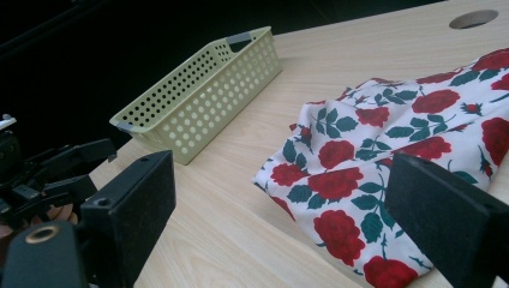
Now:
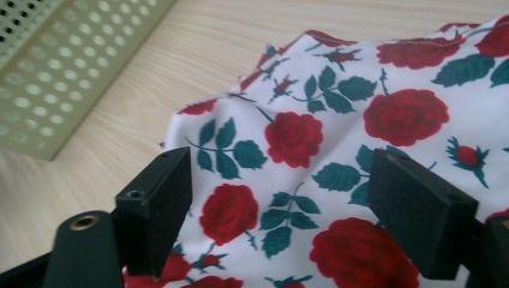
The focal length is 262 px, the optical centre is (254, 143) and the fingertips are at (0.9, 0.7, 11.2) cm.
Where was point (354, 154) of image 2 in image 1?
[409, 121]
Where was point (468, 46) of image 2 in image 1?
[466, 69]
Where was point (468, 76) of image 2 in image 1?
[468, 79]
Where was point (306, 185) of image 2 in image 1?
[381, 136]
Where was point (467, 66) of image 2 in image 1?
[466, 76]
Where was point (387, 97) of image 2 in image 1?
[424, 96]
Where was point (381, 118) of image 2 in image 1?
[422, 104]
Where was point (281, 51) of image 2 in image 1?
[356, 87]
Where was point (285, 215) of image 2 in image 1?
[370, 152]
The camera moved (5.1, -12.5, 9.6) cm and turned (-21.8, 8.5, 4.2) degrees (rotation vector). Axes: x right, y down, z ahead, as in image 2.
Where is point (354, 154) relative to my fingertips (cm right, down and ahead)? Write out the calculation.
Same point in image 1: (409, 121)
Lens distortion: small
With the camera's turn undone = (409, 121) rotated by (21.8, -8.5, -4.2) degrees = (369, 7)
Shift in y = 7 - 154 = -147 px
Pixels from centre = 7 - 143 = -136 px
Depth = (focal length · move down - pixels from centre · move ahead) / shift = (262 · (-12.5) - (-136) · 9.6) / (-147) = (-3275 - (-1305.6)) / (-147) = -1969.4 / (-147) = 13.4 cm
Right of the camera = (x - centre x) · depth / focal length = (354 - 254) · 13.4 / 262 = 5.1 cm
Down from the camera = (y - centre y) · depth / focal length = (154 - 143) · 13.4 / 262 = 0.6 cm
From the fingertips = (right, down, depth) - fingertips = (5.1, 0.6, 13.4) - (0.9, 0.7, 11.2) = (4.2, -0.1, 2.2) cm
Would closing now pinch that exact spot? no
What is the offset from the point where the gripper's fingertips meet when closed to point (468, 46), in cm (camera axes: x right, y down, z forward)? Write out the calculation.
Same point in image 1: (466, 69)
Lens distortion: small
With the camera's turn undone = (466, 69) rotated by (21.8, -8.5, -4.2) degrees = (433, -59)
Shift in y = -59 - 46 = -105 px
Pixels from centre = -59 - 143 = -202 px
Depth = (focal length · move down - pixels from centre · move ahead) / shift = (262 · (-12.5) - (-202) · 9.6) / (-105) = (-3275 - (-1939.2)) / (-105) = -1335.8 / (-105) = 12.7 cm
Right of the camera ≈ 10.5 cm
Down from the camera ≈ -4.8 cm
From the fingertips = (right, down, depth) - fingertips = (10.5, -4.8, 12.7) - (0.9, 0.7, 11.2) = (9.6, -5.5, 1.5) cm
Would closing now pinch that exact spot? no
